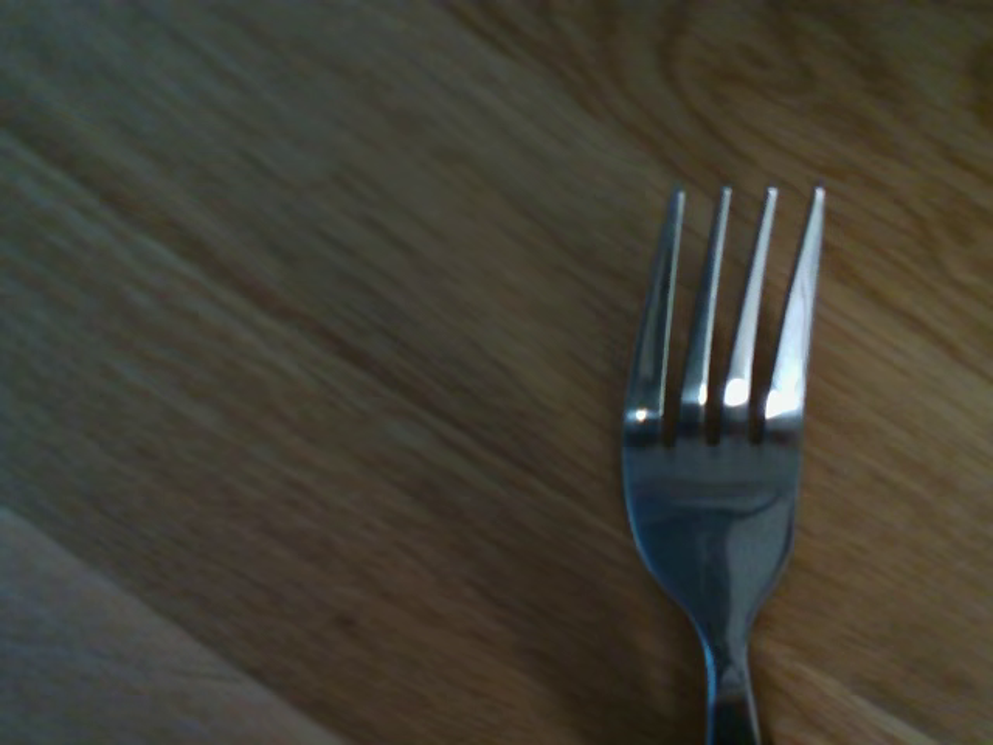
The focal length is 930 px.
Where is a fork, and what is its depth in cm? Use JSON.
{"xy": [711, 505], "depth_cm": 14.5}
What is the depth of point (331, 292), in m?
0.15
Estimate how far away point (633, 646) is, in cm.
15.1
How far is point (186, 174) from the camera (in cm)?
15.4
